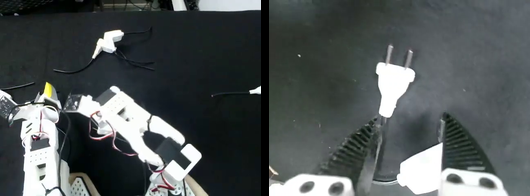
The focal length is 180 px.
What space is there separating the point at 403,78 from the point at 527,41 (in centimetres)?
8.4

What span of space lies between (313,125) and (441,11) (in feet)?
0.430

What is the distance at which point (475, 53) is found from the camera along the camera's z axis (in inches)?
4.88

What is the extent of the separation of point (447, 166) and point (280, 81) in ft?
0.429

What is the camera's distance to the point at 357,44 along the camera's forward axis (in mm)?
124

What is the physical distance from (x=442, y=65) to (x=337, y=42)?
7.3 centimetres

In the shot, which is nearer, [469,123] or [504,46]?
[504,46]

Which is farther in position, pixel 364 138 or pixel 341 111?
pixel 341 111

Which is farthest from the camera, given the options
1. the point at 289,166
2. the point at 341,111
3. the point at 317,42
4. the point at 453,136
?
the point at 289,166

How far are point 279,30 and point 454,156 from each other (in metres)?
0.131

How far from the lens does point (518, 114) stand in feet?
0.474

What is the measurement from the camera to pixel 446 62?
0.418 ft

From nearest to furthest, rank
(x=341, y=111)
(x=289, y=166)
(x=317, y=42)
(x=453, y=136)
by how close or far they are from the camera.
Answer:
(x=453, y=136) < (x=317, y=42) < (x=341, y=111) < (x=289, y=166)

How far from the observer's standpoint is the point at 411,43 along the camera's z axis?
0.123m

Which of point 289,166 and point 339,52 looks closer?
point 339,52

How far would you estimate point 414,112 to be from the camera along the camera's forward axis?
0.485ft

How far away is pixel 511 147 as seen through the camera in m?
0.160

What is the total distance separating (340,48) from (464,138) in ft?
0.315

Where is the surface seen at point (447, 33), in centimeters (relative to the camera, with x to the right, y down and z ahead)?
(3.2, -4.0, 11.9)

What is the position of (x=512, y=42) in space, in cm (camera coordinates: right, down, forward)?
(7.4, -3.4, 12.0)

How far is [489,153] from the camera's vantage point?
164mm

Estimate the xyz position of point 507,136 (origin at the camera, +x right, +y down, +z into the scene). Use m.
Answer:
(0.092, 0.033, 0.155)

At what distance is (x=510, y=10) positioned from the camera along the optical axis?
0.111 metres
